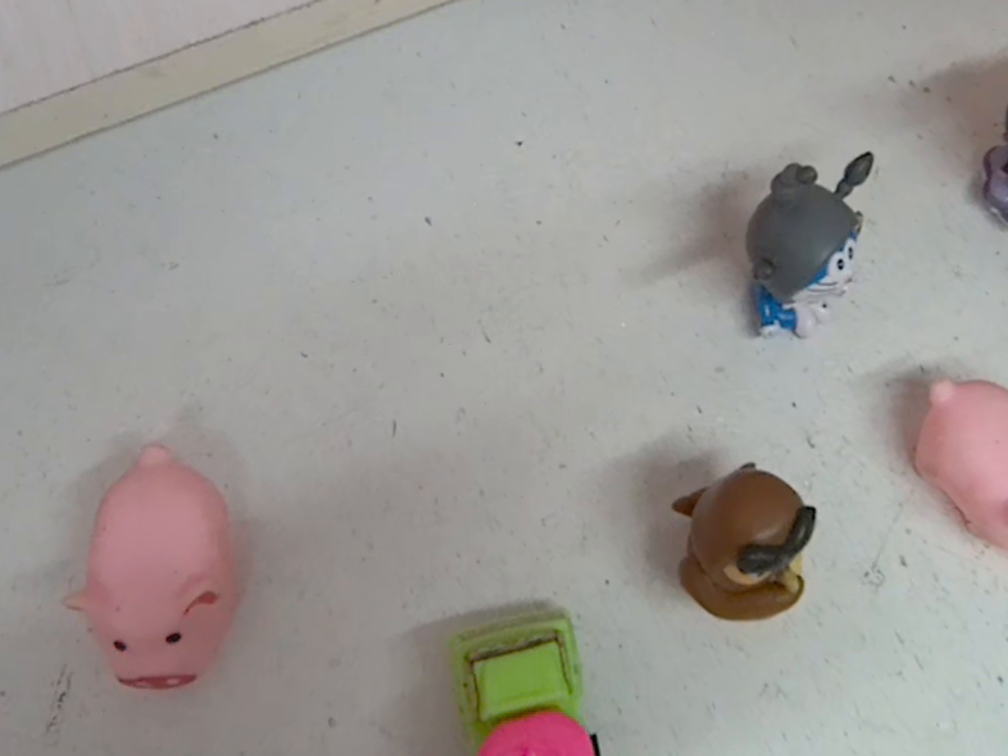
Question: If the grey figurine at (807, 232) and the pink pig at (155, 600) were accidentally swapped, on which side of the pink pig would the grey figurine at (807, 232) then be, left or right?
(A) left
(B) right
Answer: (A)

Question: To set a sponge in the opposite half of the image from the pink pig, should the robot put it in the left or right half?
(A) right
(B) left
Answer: (A)

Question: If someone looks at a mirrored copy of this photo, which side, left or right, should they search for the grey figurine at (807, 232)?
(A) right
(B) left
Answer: (B)

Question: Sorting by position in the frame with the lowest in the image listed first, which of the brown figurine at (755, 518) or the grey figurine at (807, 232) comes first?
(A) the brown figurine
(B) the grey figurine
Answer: (A)

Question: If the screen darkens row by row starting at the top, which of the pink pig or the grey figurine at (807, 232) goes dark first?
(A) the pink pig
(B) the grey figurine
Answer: (B)

